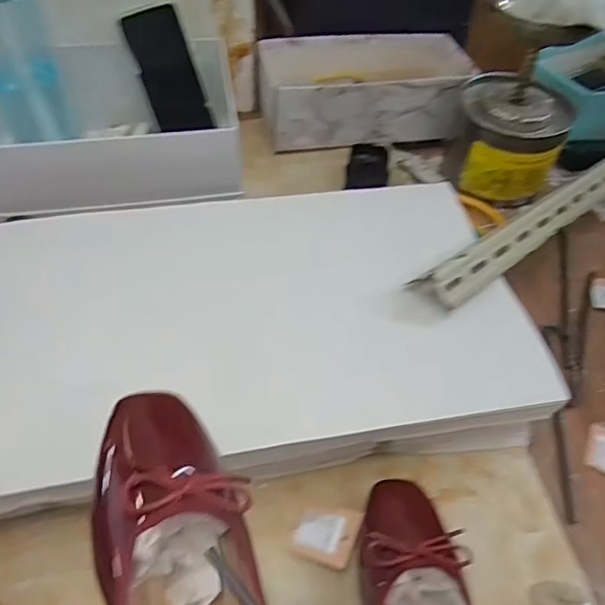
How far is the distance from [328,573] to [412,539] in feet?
0.234

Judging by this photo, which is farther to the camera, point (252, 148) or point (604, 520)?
point (252, 148)

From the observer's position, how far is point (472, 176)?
0.689 m

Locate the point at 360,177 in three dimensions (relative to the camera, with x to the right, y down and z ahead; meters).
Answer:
(0.076, -0.165, 0.721)

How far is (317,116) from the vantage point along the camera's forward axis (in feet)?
2.211

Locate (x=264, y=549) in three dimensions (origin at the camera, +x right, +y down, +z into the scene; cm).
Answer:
(-2.9, 19.2, 42.1)

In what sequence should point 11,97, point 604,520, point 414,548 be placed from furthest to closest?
point 11,97
point 604,520
point 414,548

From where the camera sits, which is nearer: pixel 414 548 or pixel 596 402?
pixel 414 548

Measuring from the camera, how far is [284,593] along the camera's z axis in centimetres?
40.8

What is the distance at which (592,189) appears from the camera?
1.971 ft

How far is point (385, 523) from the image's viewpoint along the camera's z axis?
1.332 ft

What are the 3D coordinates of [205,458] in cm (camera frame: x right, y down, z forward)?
(-5.6, 9.0, 31.3)

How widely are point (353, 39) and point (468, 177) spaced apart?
0.827 feet

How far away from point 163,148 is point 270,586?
0.461 metres

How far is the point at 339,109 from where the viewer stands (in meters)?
0.674

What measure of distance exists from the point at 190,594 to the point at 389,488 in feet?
0.655

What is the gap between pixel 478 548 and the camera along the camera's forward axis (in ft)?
1.398

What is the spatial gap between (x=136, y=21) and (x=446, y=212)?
1.364ft

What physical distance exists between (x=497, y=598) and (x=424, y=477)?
3.91 inches

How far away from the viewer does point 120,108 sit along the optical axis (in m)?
0.699

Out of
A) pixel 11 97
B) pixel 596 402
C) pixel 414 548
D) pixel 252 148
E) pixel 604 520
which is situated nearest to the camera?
pixel 414 548

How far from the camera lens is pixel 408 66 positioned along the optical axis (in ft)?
2.492

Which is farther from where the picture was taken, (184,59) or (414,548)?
(184,59)
